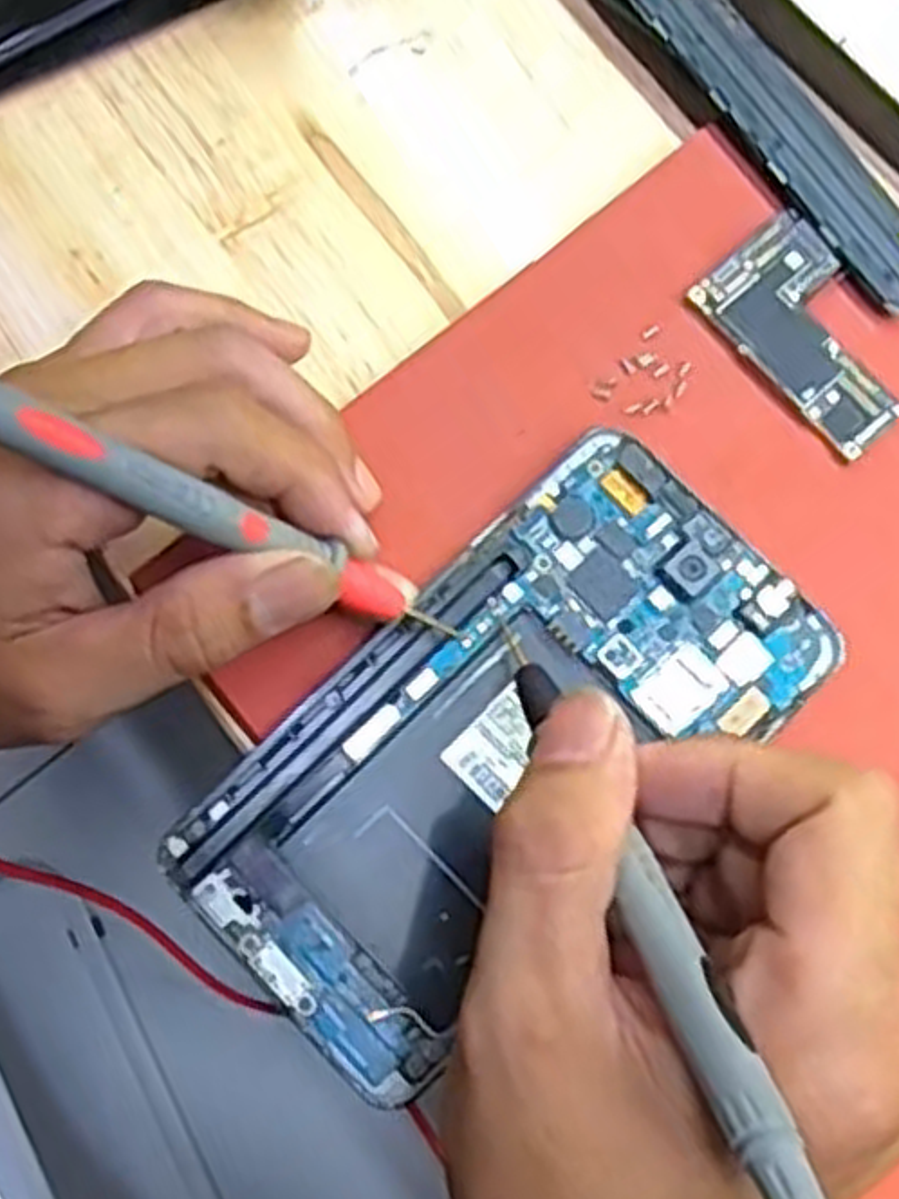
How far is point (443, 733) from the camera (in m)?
0.269
